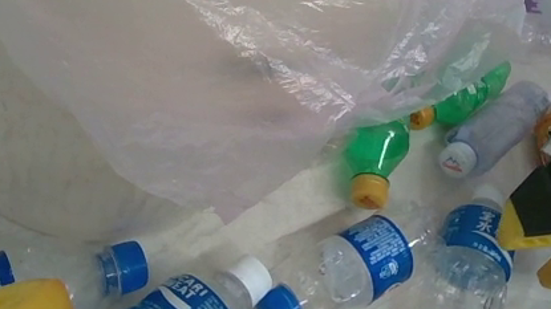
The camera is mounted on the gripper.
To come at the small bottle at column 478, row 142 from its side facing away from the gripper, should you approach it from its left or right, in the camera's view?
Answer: right
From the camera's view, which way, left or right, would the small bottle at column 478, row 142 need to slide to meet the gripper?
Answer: left
